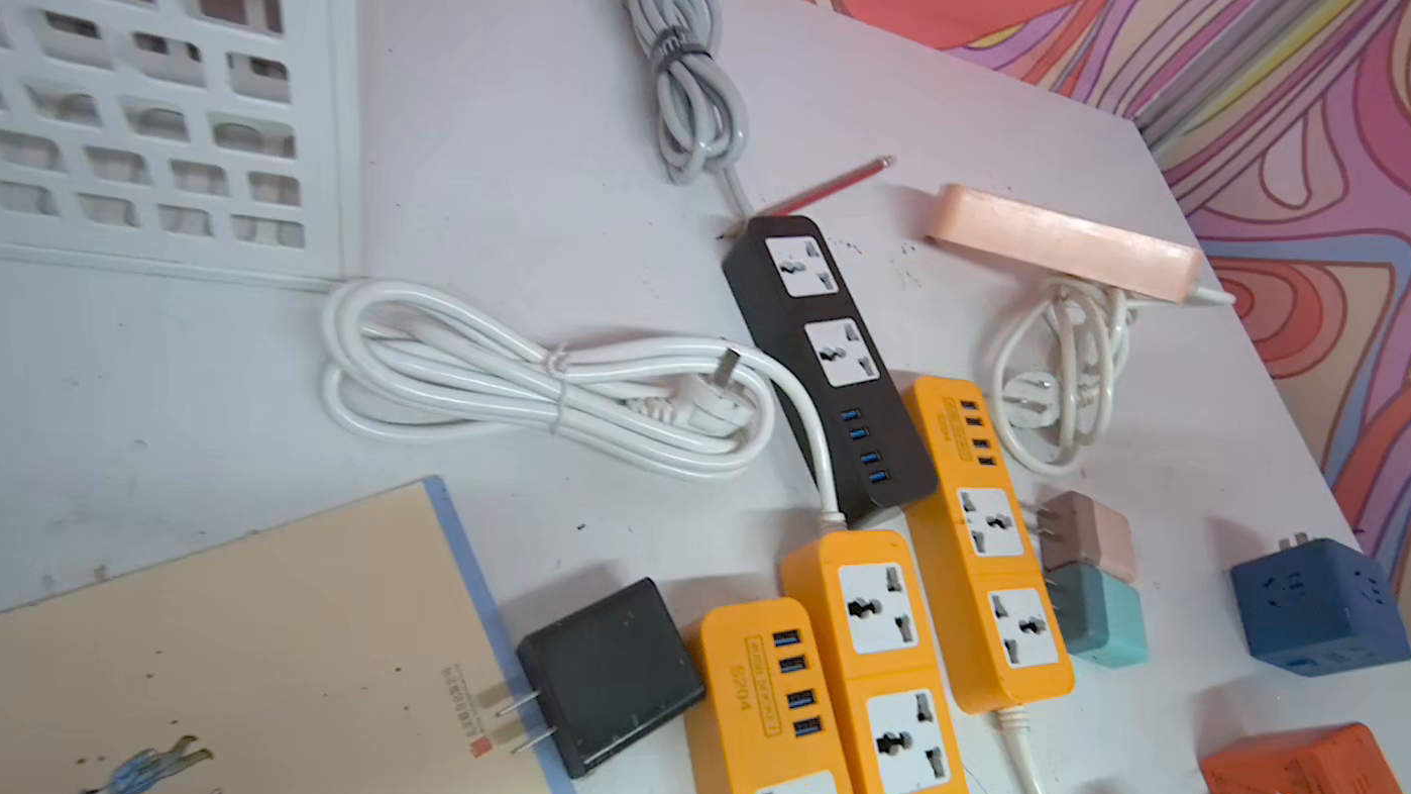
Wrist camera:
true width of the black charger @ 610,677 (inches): 2.1
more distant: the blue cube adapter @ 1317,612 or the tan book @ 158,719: blue cube adapter
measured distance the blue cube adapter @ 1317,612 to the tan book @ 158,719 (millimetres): 566
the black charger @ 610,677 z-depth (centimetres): 23.6
